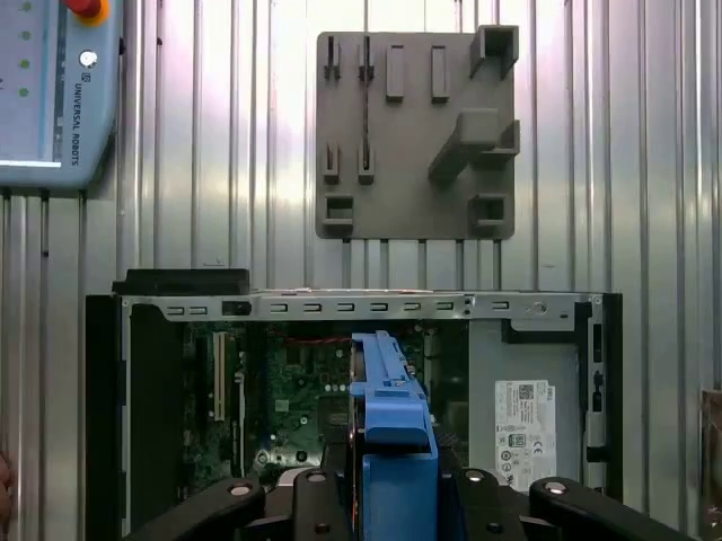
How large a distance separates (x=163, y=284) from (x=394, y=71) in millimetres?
314

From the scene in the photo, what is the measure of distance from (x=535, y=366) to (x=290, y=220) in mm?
281

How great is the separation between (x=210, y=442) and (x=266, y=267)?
186mm

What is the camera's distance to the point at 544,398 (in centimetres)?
31.4

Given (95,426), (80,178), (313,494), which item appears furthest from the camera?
(80,178)

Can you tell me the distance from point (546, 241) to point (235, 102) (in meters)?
0.364

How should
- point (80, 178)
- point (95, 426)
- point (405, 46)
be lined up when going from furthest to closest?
point (405, 46) → point (80, 178) → point (95, 426)

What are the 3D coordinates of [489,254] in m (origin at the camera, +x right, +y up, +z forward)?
(0.139, 0.023, 0.475)

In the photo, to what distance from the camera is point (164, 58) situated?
0.477 m

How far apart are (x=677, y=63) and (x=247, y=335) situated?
0.538m

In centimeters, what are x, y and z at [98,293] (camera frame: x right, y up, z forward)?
(-27.5, -1.9, 47.1)

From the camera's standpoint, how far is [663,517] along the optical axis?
47.2 centimetres

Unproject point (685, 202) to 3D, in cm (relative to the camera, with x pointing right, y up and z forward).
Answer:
(35.4, 7.9, 47.9)

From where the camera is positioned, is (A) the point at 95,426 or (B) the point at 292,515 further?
(A) the point at 95,426

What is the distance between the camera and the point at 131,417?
0.988 feet

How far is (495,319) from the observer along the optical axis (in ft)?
1.013

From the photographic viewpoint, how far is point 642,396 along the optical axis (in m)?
0.474

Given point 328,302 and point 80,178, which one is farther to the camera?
point 80,178

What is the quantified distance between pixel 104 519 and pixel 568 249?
1.550 feet

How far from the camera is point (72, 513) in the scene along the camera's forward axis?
466mm

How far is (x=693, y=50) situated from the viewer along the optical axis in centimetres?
48.3

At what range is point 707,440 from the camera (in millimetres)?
470

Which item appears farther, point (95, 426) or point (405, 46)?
point (405, 46)
